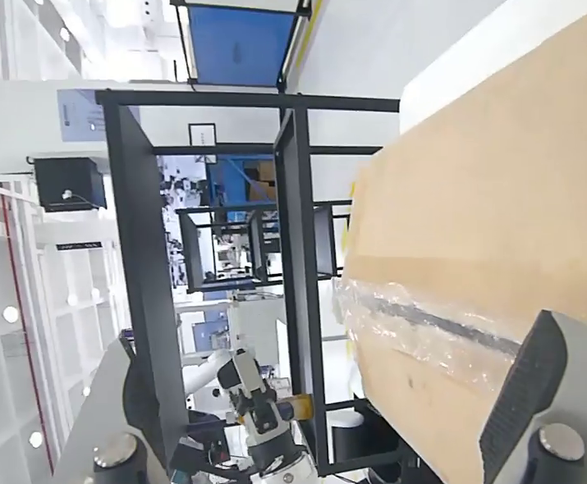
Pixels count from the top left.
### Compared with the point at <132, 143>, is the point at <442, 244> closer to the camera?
Yep.

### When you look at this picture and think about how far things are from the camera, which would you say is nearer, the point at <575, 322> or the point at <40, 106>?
point at <575, 322>

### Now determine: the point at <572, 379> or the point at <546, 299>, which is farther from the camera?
point at <546, 299>

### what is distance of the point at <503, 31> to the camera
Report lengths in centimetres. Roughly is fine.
42

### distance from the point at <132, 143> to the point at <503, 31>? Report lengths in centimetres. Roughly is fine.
68

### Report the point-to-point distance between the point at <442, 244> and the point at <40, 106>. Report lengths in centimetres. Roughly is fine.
415

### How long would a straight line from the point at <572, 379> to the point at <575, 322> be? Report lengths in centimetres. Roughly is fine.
2

